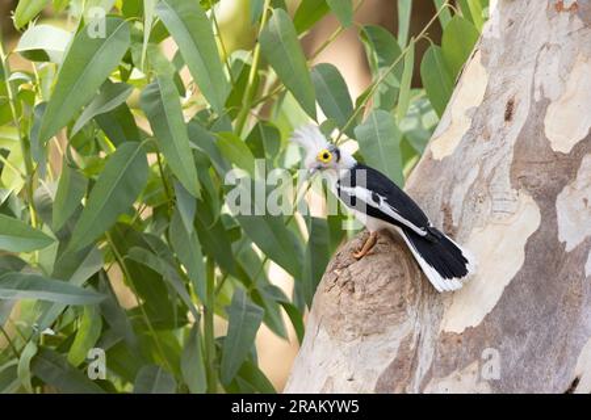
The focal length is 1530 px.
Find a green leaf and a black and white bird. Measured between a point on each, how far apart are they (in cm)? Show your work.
Green leaf: at (84, 72), depth: about 149.3 cm
Black and white bird: at (385, 210), depth: about 138.0 cm
Difference across the image: about 31.6 cm
Depth difference = 149.3 - 138.0 = 11.3 cm
Total distance = sqrt(difference across the image^2 + depth difference^2) = sqrt(31.6^2 + 11.3^2) = 33.6 cm
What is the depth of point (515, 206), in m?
1.433
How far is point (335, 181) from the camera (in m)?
1.429
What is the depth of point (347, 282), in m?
1.399
